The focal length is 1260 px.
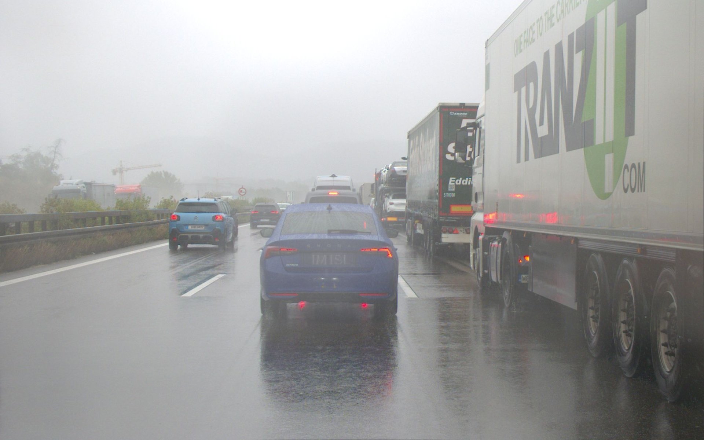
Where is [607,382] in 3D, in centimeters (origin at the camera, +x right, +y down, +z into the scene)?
(133, 85, 648)

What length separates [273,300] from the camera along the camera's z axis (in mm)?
14873

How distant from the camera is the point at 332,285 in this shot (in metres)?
14.9

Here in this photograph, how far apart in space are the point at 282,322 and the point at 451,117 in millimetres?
16583

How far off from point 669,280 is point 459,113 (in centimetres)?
2510

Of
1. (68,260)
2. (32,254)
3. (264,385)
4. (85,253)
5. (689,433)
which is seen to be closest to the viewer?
(689,433)

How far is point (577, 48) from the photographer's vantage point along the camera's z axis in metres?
12.6

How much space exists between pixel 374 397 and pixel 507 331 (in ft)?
54.0

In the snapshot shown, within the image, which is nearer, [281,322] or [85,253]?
[281,322]

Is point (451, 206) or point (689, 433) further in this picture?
point (451, 206)

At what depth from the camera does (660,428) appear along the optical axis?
6.10m

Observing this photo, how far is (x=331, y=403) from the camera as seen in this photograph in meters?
14.9

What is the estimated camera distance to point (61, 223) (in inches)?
1307

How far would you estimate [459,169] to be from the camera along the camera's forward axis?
31064 millimetres

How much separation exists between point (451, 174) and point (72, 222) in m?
10.2

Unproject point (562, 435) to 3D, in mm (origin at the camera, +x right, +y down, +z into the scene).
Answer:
(1063, 1090, 6267)

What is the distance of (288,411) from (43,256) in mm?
16169

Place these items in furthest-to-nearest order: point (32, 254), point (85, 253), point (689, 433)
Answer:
point (85, 253) > point (32, 254) > point (689, 433)

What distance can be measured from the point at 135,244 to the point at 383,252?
26.3 metres

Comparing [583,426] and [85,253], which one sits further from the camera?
[85,253]

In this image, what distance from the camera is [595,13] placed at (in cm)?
1195

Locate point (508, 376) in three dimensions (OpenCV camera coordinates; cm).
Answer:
(391, 393, 3089)

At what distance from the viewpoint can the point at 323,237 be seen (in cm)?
1514
